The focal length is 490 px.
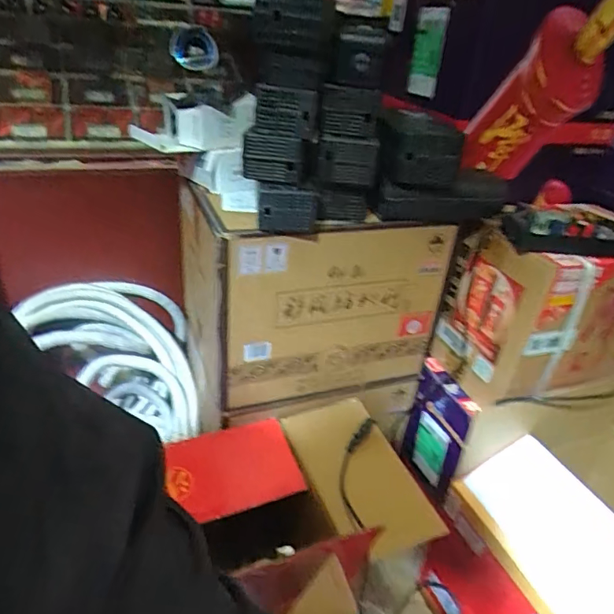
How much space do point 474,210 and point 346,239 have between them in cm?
20.4

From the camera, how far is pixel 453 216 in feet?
2.40

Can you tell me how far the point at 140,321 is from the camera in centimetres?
103.9

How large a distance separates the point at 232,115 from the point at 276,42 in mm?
184

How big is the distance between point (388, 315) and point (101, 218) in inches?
29.37

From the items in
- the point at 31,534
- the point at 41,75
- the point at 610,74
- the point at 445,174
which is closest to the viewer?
the point at 31,534

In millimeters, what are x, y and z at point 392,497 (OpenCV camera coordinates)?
(123, 274, 699)

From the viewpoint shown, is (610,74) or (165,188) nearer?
(610,74)

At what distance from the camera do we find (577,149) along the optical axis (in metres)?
0.84

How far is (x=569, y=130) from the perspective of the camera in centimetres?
81.3

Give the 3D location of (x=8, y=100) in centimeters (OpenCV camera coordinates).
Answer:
(-54.7, -37.9, 89.1)

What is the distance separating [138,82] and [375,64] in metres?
0.64

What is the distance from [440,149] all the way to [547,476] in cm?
49.9

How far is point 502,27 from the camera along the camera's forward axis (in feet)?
2.56

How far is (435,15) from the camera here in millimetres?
713

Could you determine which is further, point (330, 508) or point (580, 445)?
point (580, 445)

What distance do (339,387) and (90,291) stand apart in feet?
1.82

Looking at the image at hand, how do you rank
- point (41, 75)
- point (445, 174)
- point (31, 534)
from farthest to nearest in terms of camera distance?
point (41, 75) > point (445, 174) > point (31, 534)

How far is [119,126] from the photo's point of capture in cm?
92.6

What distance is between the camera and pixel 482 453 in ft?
2.43

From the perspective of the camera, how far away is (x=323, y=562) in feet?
1.67

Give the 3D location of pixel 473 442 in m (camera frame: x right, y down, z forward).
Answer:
(0.252, 0.206, 0.737)
